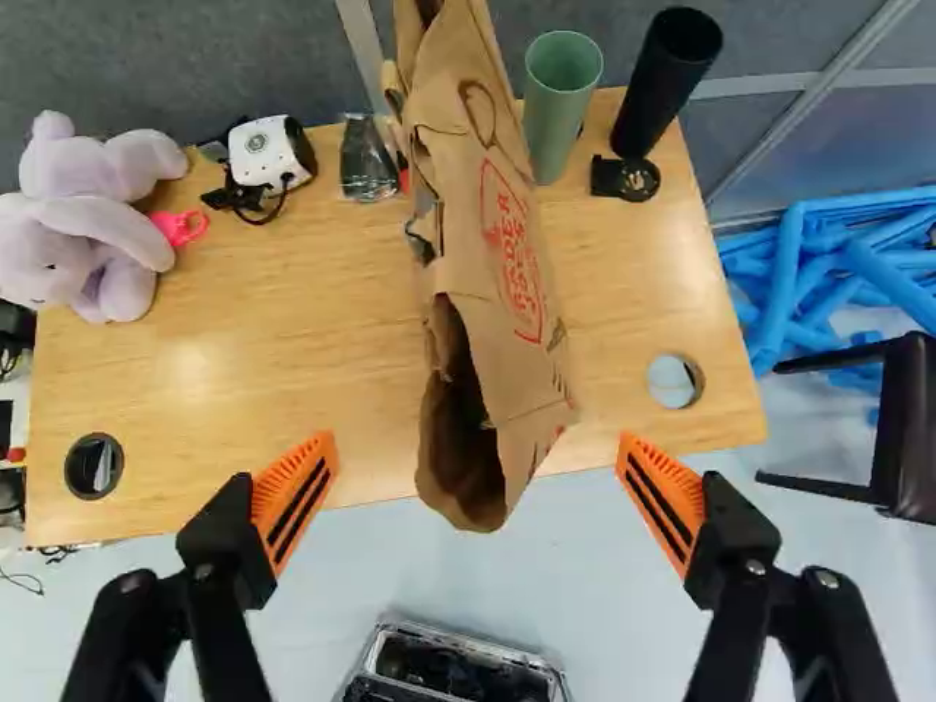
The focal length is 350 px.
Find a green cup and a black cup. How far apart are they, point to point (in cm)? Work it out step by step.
Green cup: pixel (562, 101), depth: about 39.6 cm
Black cup: pixel (664, 79), depth: about 41.8 cm
Gap across the image: about 13.9 cm
Depth gap = 41.8 - 39.6 = 2.2 cm
Total distance = sqrt(gap across the image^2 + depth gap^2) = sqrt(13.9^2 + 2.2^2) = 14.1 cm
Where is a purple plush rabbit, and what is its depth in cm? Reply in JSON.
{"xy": [89, 221], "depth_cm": 39.6}
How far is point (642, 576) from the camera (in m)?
1.082
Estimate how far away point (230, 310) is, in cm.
52.0
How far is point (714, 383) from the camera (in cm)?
49.3
